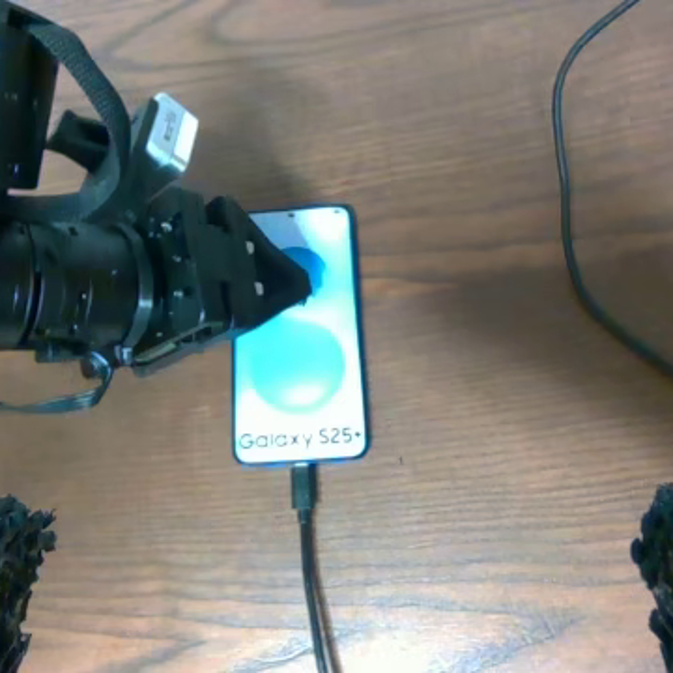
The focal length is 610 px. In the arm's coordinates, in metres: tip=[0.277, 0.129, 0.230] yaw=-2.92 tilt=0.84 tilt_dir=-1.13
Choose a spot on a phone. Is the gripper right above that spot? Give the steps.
Phone: pixel (300, 382)
Spot straight below the gripper: (433, 571)
Gap right in the picture: about -0.070 m
Gap up in the picture: about 0.101 m
Picture right, in the arm's axes = (cos(yaw), sin(yaw)) = (cos(-2.92), sin(-2.92)) = (-0.976, -0.220)
Picture up, in the arm's axes = (-sin(yaw), cos(yaw)) = (0.220, -0.976)
Move = gap right * picture right + gap up * picture up = -0.070 * (-0.976, -0.220) + 0.101 * (0.220, -0.976) = (0.091, -0.083) m
New position = tip + move = (0.277, 0.129) + (0.091, -0.083) = (0.368, 0.046) m
Distance to move = sqrt(0.091^2 + (-0.083)^2) = 0.123 m
Lined up (within 0.02 m)? 0.123 >= 0.02, so no
